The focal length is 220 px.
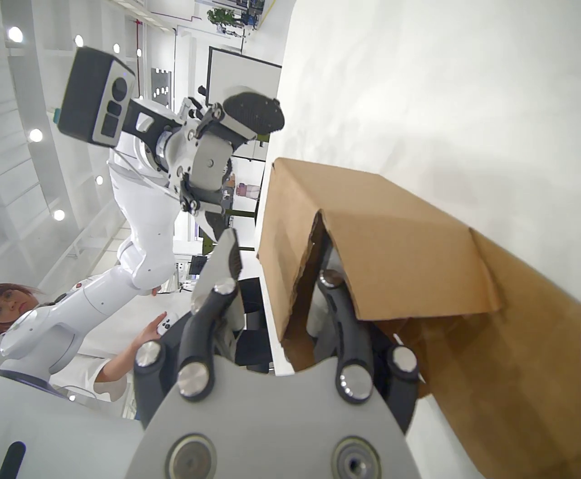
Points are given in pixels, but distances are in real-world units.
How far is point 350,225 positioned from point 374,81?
5.84 inches

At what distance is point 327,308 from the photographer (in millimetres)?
78

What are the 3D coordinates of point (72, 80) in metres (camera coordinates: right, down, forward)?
(-0.145, -0.099, 0.132)

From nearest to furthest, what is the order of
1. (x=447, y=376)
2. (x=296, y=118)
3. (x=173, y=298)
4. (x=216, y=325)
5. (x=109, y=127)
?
(x=216, y=325) < (x=447, y=376) < (x=109, y=127) < (x=296, y=118) < (x=173, y=298)

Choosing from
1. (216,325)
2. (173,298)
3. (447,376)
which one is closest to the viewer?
(216,325)

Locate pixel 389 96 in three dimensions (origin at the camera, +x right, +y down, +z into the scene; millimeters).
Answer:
(73, -91, 147)

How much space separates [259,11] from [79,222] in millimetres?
5426

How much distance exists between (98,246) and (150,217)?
247.15 inches

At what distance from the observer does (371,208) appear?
88 mm

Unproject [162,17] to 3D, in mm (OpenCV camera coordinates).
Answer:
(-2829, -4818, 4563)

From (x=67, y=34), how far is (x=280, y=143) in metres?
5.798

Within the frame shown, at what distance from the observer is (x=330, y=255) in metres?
0.087

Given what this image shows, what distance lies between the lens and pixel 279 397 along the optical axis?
0.053 meters

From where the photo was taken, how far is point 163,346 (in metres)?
0.064

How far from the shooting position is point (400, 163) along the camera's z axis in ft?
0.446

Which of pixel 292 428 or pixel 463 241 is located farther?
pixel 463 241

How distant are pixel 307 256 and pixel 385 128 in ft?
0.395

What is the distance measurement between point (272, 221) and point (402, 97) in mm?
117

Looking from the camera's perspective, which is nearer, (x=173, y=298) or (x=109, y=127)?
(x=109, y=127)

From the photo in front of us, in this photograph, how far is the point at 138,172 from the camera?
0.309 meters

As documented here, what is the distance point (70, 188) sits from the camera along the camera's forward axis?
13.335 feet

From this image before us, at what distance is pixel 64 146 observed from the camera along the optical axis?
12.413 ft

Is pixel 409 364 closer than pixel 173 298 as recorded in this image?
Yes
